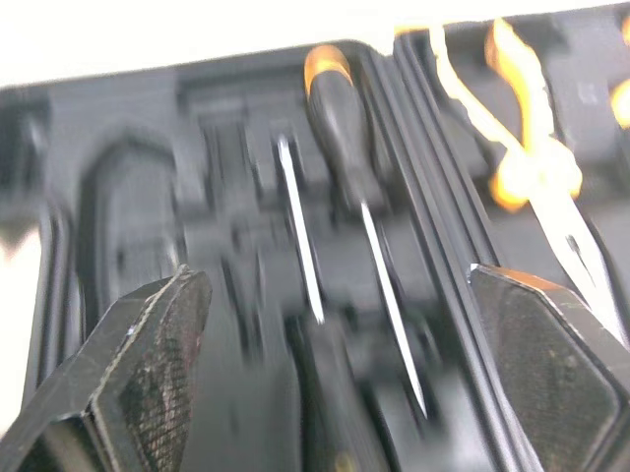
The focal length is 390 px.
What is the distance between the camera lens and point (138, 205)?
0.17 m

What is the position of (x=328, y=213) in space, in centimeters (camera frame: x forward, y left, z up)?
(16.1, -0.6, 0.9)

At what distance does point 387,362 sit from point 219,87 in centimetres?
14.6

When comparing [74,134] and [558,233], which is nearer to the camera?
[558,233]

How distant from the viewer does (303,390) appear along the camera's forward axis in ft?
0.42

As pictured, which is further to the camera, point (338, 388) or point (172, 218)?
point (172, 218)

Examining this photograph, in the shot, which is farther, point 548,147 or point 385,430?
point 548,147

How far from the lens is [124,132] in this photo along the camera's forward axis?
17.9cm

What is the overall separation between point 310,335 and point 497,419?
2.53 inches

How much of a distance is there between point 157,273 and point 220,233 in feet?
0.10

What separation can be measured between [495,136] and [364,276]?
8.5cm

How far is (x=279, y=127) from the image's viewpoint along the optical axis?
17.9 cm

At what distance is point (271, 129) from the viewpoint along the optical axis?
17.9 cm

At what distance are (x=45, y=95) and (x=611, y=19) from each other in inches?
11.04

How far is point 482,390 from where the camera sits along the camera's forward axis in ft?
0.40

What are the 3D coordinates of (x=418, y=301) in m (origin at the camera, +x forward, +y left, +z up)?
(0.140, -0.038, -0.024)

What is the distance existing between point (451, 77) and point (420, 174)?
61 mm

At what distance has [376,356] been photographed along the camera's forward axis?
134 millimetres

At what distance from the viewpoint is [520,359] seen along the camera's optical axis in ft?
0.26

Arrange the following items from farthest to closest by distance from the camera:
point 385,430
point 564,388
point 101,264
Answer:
point 101,264 → point 385,430 → point 564,388

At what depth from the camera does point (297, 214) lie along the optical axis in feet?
0.53

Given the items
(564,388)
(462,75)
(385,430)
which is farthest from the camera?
(462,75)

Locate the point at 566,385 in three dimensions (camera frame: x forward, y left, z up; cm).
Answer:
(6.4, -4.3, -2.6)
